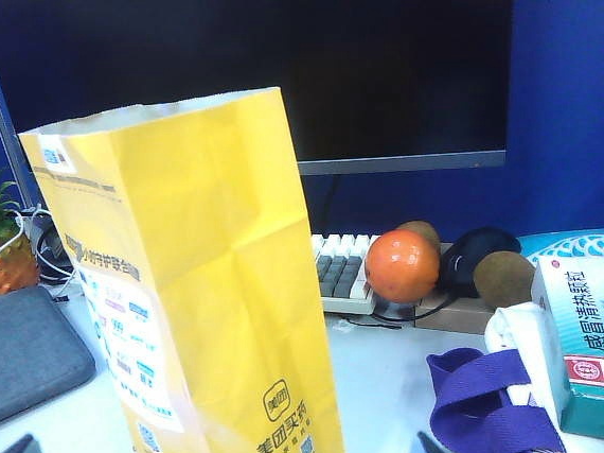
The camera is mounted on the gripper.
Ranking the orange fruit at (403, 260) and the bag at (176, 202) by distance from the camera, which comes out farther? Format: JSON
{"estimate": "orange fruit"}
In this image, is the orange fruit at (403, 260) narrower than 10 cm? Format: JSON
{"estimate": true}
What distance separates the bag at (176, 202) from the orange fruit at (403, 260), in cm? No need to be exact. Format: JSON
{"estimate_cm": 34}
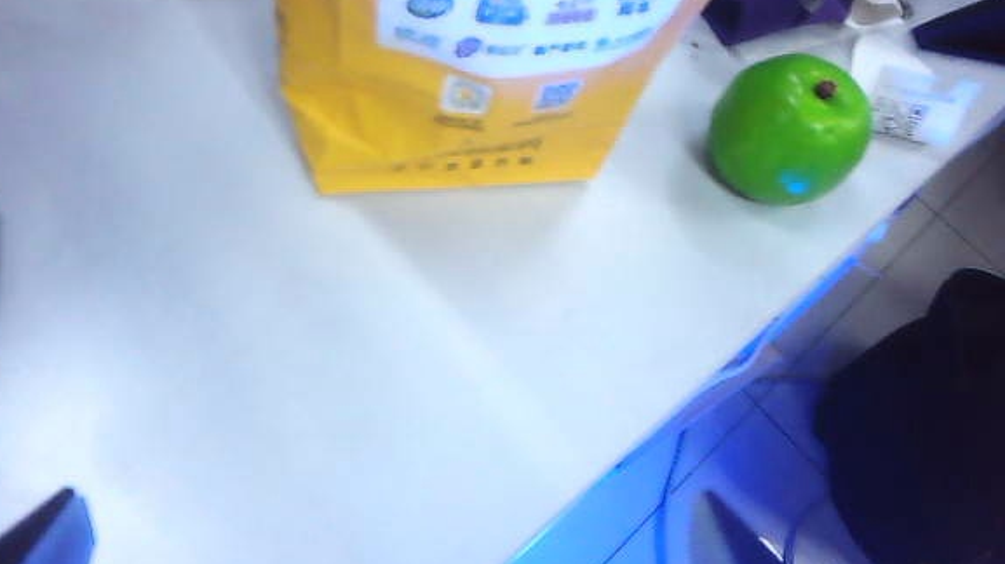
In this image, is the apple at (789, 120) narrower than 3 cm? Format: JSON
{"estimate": false}
